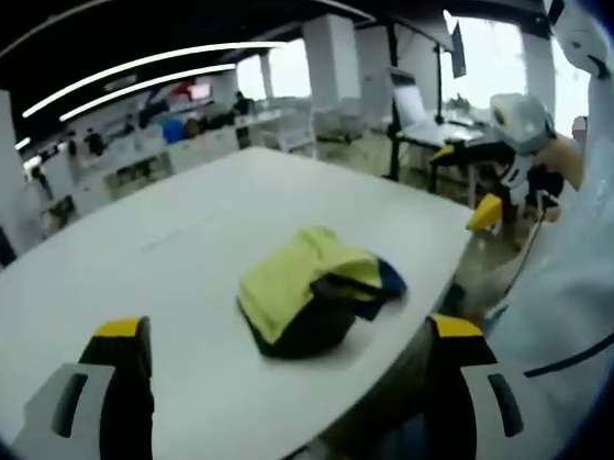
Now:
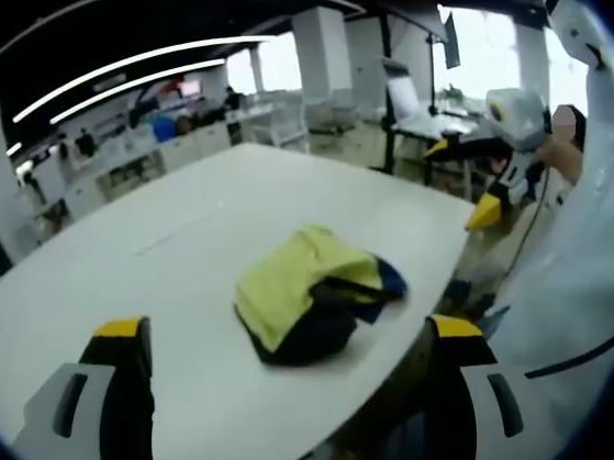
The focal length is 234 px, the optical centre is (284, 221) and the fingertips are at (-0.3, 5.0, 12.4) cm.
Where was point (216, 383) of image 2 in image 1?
[216, 375]
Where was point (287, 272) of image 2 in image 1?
[288, 269]
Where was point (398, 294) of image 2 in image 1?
[397, 294]
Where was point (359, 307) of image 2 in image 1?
[358, 305]
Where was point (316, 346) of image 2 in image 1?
[315, 340]
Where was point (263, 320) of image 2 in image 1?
[264, 314]
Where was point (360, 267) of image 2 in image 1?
[361, 266]
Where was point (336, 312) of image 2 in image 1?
[335, 308]
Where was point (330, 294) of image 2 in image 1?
[330, 291]
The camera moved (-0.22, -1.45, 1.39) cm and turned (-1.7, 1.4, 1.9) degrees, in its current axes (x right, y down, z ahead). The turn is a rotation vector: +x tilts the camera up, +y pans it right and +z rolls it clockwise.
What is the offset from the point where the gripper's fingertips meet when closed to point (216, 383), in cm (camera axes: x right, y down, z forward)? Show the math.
Same point in image 1: (216, 375)
Lens distortion: too large to triangulate
Depth ~ 25.1 cm
Right of the camera ~ -9.2 cm
Down from the camera ~ 22.0 cm
From the fingertips = (right, down, depth) - fingertips = (-9.2, 22.0, 25.1) - (-0.3, 5.0, 12.4) = (-8.9, 17.0, 12.7) cm
Would the fingertips close on that exact spot? no
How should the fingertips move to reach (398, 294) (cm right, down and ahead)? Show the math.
Same point in image 1: (397, 294)
Lens distortion: too large to triangulate
Depth ~ 31.6 cm
Right of the camera ~ 17.4 cm
Down from the camera ~ 11.3 cm
From the fingertips = (right, down, depth) - fingertips = (17.4, 11.3, 31.6) - (-0.3, 5.0, 12.4) = (17.7, 6.3, 19.2) cm
Would the fingertips close on that exact spot? no
